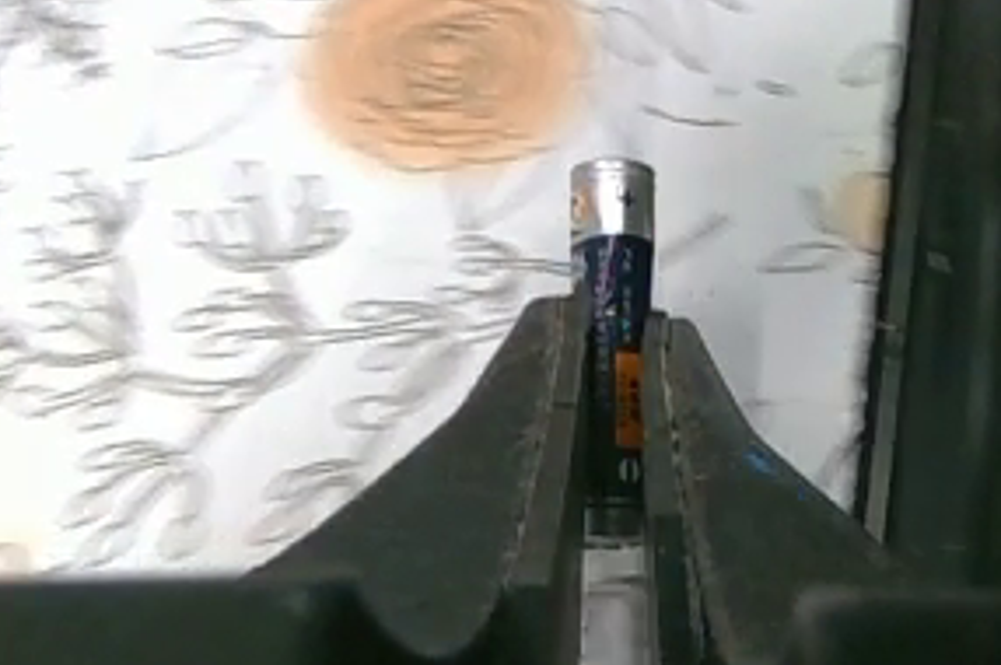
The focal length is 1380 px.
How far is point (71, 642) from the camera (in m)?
0.03
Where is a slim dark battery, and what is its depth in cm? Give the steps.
Pixel: (614, 190)
Edge pixels: (612, 159), (612, 533)
Apparent span = 533 − 159 = 374 px
True span ≈ 4.3 cm
Distance from the camera = focal length × true span ÷ apparent span = 1380 × 4.3 ÷ 374 = 15.9 cm
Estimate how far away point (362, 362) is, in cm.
17.5
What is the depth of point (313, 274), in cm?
18.0
